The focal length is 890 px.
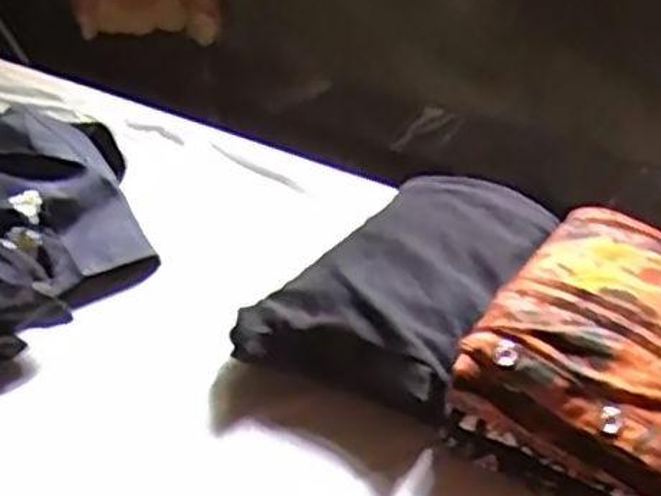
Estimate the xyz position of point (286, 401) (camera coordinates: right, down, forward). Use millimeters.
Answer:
(-31, 110, 637)

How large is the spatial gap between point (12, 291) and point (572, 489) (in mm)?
415

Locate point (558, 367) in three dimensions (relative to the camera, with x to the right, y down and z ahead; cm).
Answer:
(13.9, 7.3, 54.2)

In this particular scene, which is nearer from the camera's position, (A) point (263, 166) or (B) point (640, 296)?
(B) point (640, 296)

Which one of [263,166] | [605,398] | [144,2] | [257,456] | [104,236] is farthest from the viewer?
[144,2]

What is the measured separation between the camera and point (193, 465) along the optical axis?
23.42 inches

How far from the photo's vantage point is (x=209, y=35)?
239.2cm

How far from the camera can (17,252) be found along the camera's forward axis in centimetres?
70.0

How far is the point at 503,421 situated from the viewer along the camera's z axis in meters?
0.548

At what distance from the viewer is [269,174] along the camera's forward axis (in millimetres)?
934

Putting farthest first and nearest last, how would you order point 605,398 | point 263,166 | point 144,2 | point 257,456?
point 144,2, point 263,166, point 257,456, point 605,398

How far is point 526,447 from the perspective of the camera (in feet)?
1.808

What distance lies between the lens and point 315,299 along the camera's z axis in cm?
64.8

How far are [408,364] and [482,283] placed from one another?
11.2 centimetres

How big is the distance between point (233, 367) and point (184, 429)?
0.181ft

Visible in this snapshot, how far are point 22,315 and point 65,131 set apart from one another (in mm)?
267

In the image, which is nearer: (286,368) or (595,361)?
(595,361)

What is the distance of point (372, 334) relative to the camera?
23.81 inches

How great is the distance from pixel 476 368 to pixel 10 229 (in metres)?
0.401

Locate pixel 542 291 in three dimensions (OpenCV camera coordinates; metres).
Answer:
(0.144, 0.029, 0.603)

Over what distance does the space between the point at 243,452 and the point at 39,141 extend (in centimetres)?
40.3

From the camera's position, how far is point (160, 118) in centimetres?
106.1

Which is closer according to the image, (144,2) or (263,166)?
(263,166)
